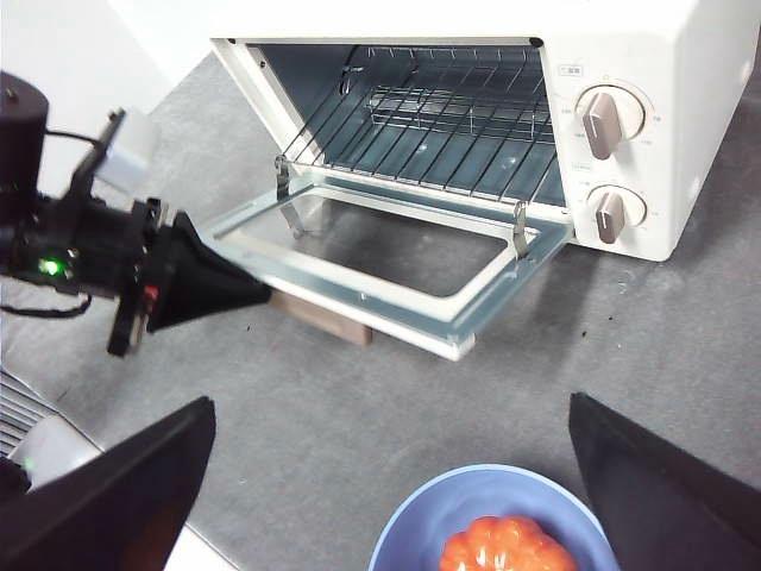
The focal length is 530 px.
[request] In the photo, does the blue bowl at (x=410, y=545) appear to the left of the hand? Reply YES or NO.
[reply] NO
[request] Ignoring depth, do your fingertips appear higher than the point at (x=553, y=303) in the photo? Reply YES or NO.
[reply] NO.
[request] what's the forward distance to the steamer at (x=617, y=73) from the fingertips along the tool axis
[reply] The steamer at (x=617, y=73) is 18.2cm ahead.
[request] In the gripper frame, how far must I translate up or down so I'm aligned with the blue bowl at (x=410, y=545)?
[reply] Move 18.1cm down.
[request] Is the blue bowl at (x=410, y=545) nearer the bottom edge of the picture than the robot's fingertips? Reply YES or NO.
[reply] YES.
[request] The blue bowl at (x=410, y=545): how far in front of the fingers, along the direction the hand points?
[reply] Around 13.1cm to go.
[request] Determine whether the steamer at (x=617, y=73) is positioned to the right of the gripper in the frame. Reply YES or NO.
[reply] YES
